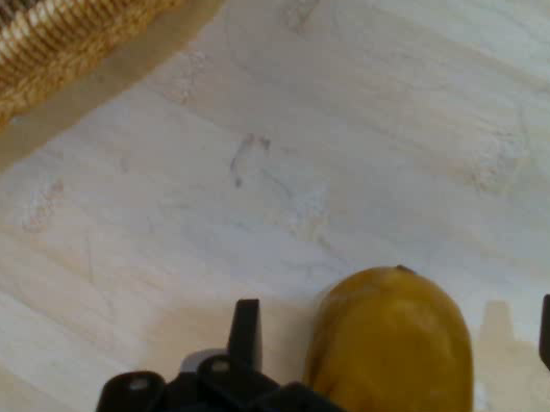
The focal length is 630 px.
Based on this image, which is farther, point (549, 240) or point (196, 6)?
point (196, 6)

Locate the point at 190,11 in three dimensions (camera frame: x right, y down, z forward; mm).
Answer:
(-35, -80, 261)

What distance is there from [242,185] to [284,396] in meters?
0.14

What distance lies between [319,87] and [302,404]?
162mm

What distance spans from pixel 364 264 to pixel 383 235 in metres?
0.01

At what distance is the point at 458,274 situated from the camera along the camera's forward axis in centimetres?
22.9

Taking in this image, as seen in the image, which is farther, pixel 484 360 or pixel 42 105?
pixel 42 105

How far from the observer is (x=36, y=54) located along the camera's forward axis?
18.9cm

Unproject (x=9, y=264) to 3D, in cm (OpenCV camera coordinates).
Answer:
(-10.2, 2.3, 24.6)

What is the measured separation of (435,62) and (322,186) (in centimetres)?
6.6

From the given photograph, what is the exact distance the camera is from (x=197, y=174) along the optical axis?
24.7 centimetres

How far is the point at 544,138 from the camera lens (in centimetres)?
23.6

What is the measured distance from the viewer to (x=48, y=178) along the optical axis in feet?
0.83

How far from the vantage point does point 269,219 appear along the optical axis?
24.0 cm

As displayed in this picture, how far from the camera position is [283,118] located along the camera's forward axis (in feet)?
0.81

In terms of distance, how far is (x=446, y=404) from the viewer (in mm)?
183

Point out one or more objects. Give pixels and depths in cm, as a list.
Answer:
- board [364, 113]: 24.5 cm
